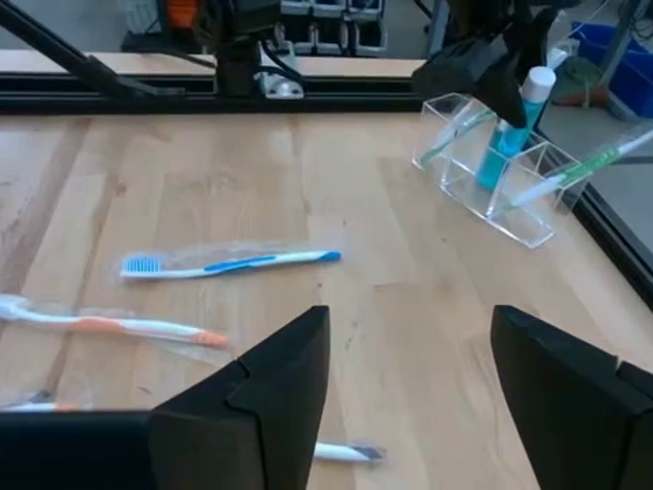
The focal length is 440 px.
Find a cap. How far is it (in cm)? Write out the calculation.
Location: (539, 82)
Edge pixels: (531, 101), (546, 67)
Apparent size = sqrt((546 - 531)**2 + (101 - 67)**2) = 37 px
Actual size ~ 3.0 cm
Depth = focal length * actual size / apparent size = 440 * 3.0 / 37 = 35.7 cm
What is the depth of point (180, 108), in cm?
54.6
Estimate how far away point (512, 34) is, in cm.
35.4
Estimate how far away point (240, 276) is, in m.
0.38
